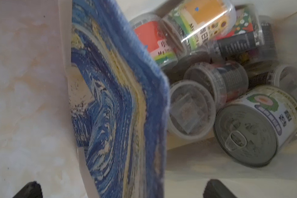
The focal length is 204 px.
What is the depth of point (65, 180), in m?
0.323
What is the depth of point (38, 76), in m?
0.344
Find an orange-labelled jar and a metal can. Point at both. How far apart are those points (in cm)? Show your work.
Orange-labelled jar: at (199, 11), depth: about 22.7 cm
Metal can: at (258, 125), depth: about 23.6 cm
Difference in the image plane: about 14.0 cm
Depth difference = 23.6 - 22.7 = 0.9 cm
Straight-line distance = sqrt(difference in the image plane^2 + depth difference^2) = sqrt(14.0^2 + 0.9^2) = 14.0 cm
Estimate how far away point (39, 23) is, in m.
0.362
